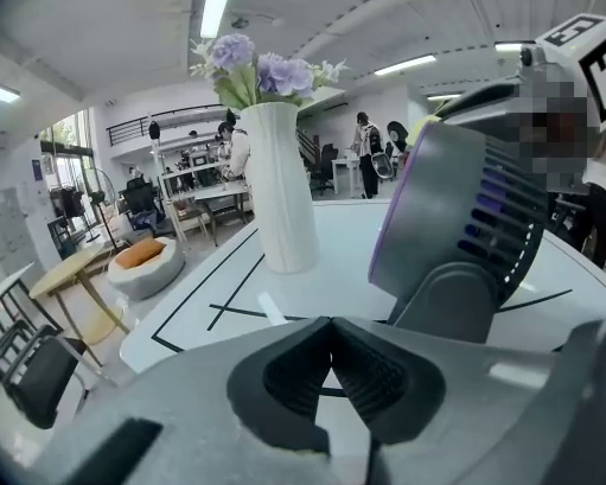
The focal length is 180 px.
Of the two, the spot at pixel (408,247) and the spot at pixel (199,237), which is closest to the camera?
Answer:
the spot at pixel (408,247)
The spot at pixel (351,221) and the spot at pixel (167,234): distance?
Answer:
approx. 311.3 cm
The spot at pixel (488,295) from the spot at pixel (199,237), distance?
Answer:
approx. 307.4 cm
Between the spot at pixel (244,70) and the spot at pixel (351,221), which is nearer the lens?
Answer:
the spot at pixel (244,70)
